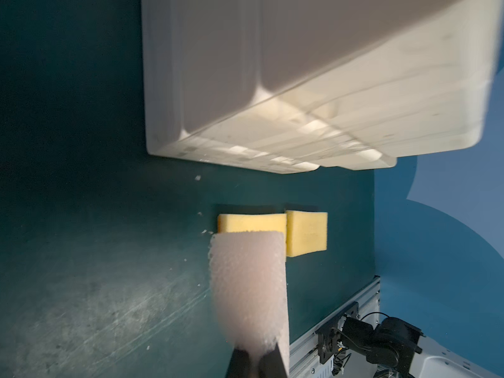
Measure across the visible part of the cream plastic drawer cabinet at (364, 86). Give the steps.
True size ≈ 22.8 cm
Edges: (144, 86), (490, 86)
Apparent size = 490 - 144 = 346 px
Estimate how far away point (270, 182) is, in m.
0.317
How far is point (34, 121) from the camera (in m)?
0.148
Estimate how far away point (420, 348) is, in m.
0.376
